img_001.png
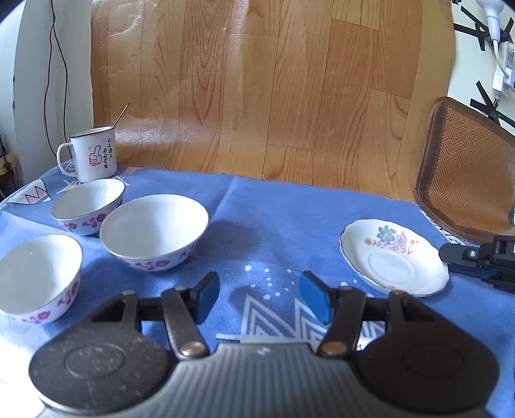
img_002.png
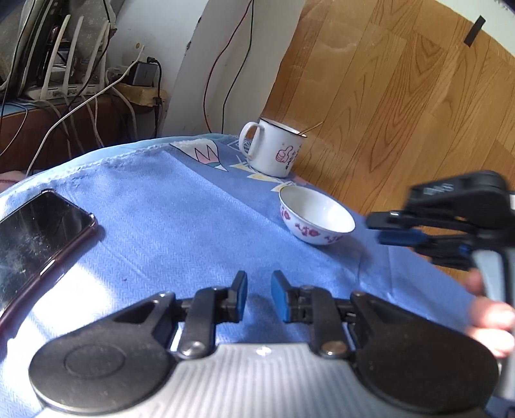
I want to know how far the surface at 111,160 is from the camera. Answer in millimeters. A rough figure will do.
Approx. 232 mm

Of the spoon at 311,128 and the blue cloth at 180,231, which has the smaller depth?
The blue cloth

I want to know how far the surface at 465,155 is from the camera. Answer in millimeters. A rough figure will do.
Approx. 351 mm

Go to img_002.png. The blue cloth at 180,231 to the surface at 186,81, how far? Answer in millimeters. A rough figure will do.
Approx. 423 mm

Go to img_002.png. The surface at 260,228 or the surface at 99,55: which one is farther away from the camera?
The surface at 99,55

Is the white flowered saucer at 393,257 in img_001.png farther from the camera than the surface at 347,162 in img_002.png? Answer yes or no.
No

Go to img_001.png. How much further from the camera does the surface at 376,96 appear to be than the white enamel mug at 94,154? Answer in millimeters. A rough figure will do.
Approx. 54 mm

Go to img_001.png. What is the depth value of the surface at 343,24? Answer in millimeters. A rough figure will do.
Approx. 295 mm

